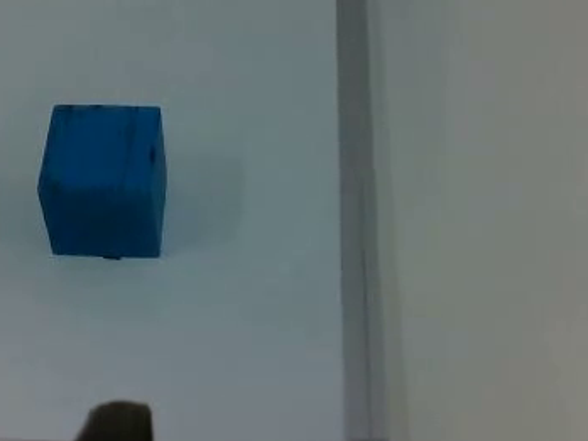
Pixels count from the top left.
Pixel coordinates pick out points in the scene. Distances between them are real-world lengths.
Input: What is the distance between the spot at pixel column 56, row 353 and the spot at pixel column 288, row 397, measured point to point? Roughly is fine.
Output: 10 centimetres.
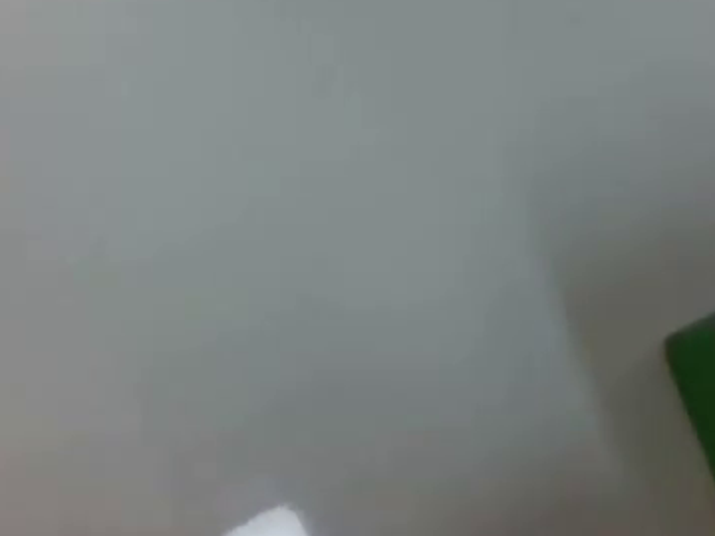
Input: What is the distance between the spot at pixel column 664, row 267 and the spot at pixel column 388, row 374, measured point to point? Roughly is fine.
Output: 4 centimetres.
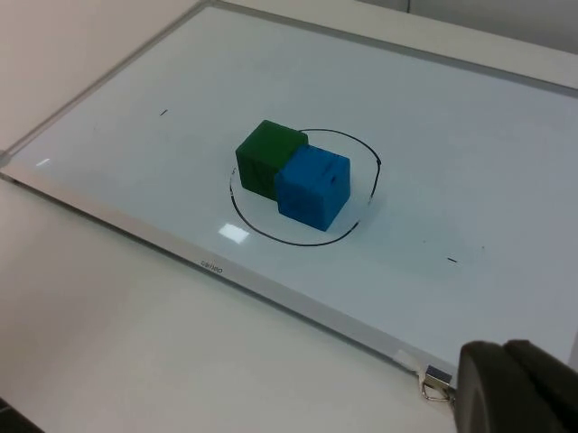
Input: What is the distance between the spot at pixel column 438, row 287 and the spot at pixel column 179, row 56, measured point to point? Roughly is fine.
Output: 45 centimetres.
